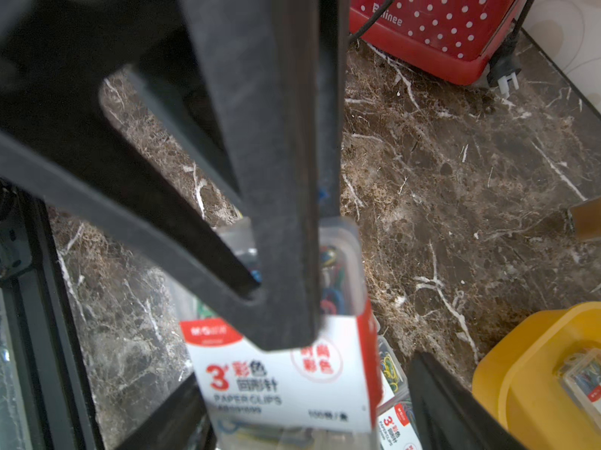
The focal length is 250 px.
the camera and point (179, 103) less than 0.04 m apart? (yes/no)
No

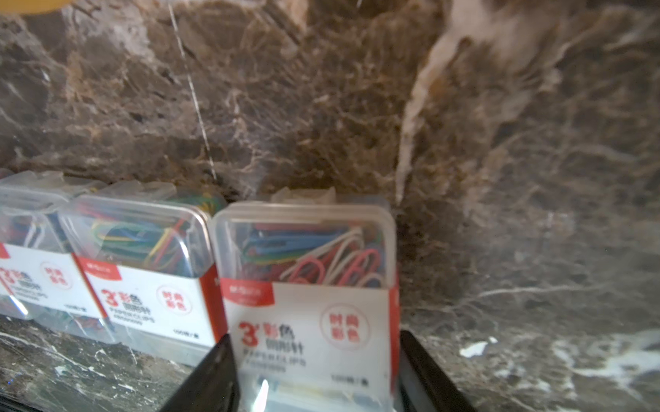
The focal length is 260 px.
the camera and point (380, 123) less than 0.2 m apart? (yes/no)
Yes

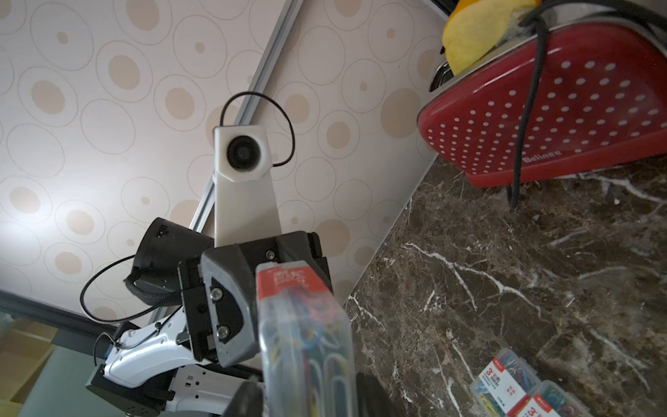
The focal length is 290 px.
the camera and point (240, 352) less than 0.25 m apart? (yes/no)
Yes

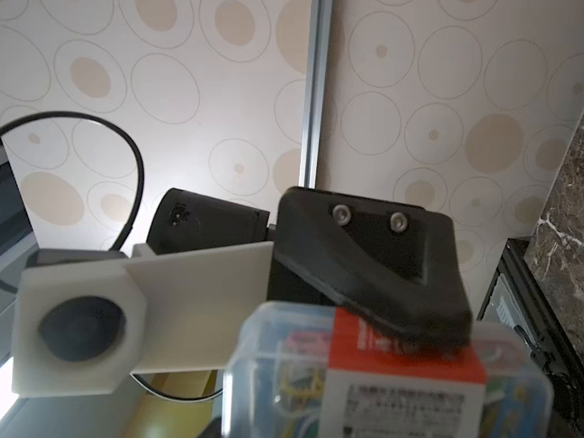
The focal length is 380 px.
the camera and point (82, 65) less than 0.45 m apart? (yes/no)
No

